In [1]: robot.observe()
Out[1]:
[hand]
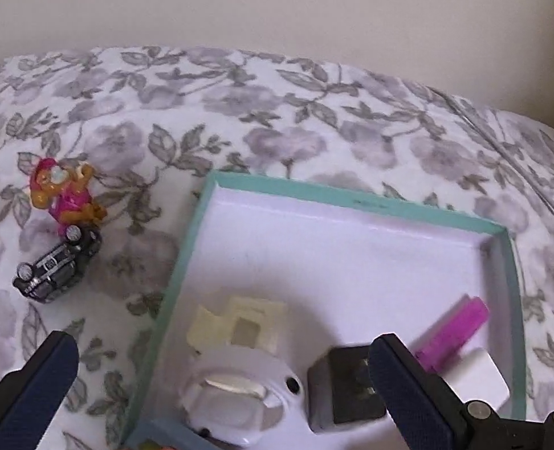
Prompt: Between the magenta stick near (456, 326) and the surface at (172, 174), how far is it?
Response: 248 mm

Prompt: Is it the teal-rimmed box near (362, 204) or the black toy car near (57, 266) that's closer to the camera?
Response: The black toy car

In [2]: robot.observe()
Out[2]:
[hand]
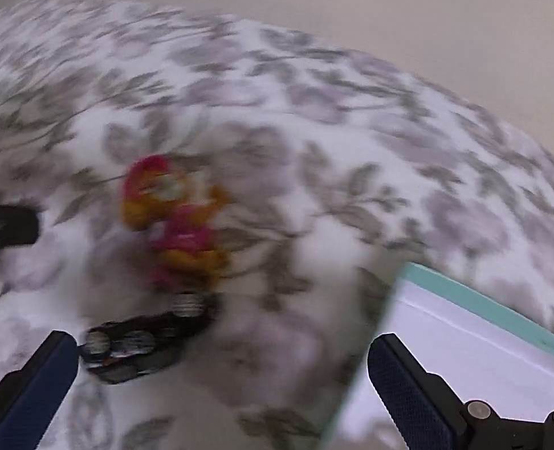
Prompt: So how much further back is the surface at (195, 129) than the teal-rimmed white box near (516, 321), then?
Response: 93 mm

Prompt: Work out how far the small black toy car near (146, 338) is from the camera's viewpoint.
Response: 135 mm

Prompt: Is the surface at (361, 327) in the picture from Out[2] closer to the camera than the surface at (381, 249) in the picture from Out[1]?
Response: Yes

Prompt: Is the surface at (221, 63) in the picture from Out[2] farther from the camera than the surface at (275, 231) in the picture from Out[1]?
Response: Yes

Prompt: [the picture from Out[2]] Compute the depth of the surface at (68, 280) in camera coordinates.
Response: 174 mm

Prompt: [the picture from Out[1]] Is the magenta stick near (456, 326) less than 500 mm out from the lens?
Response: Yes

